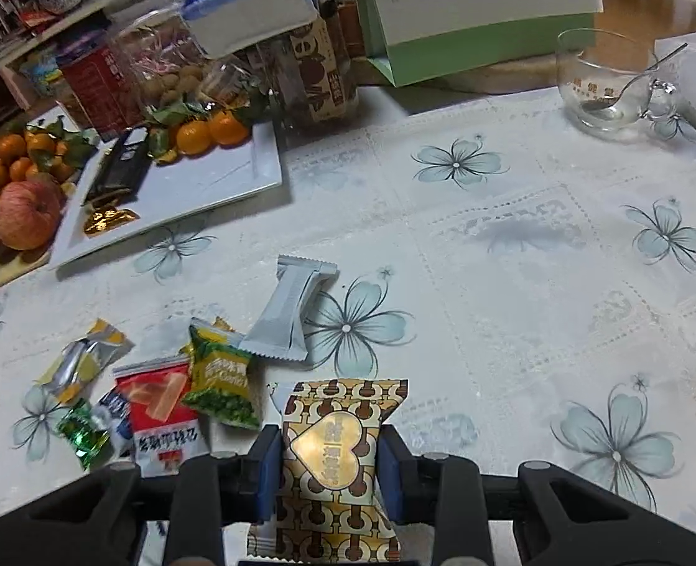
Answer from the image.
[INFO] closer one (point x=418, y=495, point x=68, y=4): point x=418, y=495
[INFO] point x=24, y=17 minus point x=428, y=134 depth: 135.5 cm
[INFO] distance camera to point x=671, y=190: 32.3 cm
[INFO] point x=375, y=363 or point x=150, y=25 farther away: point x=150, y=25
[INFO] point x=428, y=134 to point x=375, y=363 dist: 24.6 cm
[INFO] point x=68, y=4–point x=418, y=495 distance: 276.6 cm
